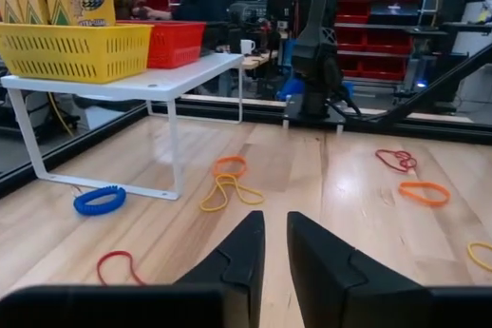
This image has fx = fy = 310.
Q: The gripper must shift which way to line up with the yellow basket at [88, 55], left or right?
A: With respect to the fingers, the yellow basket at [88, 55] is located on the left.
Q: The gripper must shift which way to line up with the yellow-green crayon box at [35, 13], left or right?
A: With respect to the fingers, the yellow-green crayon box at [35, 13] is located on the left.
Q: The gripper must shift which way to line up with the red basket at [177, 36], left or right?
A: With respect to the fingers, the red basket at [177, 36] is located on the left.
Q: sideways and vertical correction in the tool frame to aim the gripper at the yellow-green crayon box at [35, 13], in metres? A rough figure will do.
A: To center the yellow-green crayon box at [35, 13] on the tool axis, the gripper moves 0.23 m left and 0.10 m up.
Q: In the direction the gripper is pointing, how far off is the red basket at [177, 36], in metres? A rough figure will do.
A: The gripper's remaining advance to be level with the red basket at [177, 36] is 0.35 m.
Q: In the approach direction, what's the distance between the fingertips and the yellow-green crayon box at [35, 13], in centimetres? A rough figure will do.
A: The approach-axis offset between the TCP and the yellow-green crayon box at [35, 13] is 26 cm.
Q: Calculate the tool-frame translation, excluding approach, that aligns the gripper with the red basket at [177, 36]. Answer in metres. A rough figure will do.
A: The alignment correction needed for the red basket at [177, 36] in the end effector's frame is 0.11 m left and 0.09 m up.
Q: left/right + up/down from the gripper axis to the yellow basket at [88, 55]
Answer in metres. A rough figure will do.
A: To center the yellow basket at [88, 55] on the tool axis, the gripper moves 0.17 m left and 0.06 m up.
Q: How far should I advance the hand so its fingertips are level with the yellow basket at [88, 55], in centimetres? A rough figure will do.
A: To be level with the yellow basket at [88, 55], the gripper must still advance 24 cm.
